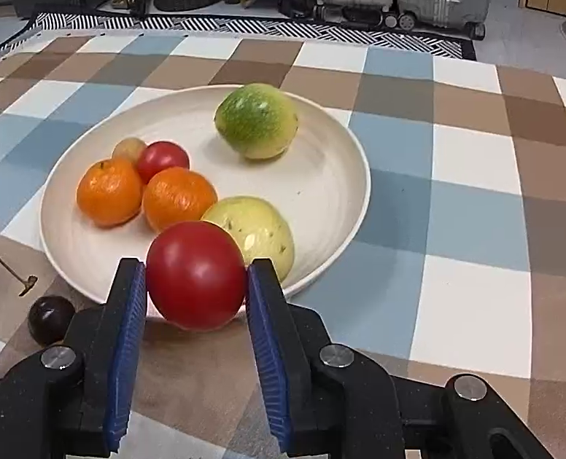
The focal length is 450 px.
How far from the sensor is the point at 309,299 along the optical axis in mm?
259

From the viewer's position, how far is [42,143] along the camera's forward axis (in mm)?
367

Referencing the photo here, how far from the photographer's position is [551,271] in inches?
10.22

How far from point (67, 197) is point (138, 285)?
221mm

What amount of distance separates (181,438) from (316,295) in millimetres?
110

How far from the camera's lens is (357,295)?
259 mm

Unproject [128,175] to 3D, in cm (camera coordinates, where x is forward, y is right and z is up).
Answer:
(28.0, -10.1, 3.4)

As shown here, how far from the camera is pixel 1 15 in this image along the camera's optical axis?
214.2cm

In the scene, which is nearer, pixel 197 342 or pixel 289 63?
pixel 197 342

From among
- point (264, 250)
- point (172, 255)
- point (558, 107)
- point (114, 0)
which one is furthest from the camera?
point (114, 0)

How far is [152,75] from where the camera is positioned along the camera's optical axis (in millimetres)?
446

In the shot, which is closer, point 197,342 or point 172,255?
point 172,255

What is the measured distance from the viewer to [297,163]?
33.2cm

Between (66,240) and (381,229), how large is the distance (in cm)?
21.0

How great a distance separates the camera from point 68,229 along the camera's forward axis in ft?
0.93

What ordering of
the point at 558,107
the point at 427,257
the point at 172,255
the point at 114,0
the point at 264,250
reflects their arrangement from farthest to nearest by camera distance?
the point at 114,0
the point at 558,107
the point at 427,257
the point at 264,250
the point at 172,255

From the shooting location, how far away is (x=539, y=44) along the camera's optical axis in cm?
160.3

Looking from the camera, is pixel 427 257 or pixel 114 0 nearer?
pixel 427 257

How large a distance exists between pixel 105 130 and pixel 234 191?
119 millimetres

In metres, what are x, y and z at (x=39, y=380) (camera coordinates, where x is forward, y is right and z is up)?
(0.069, -0.042, -0.029)

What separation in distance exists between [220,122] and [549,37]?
6.623ft

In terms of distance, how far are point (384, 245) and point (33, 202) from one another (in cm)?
26.2

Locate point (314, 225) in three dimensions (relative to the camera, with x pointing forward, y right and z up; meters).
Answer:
(0.291, 0.021, 0.002)
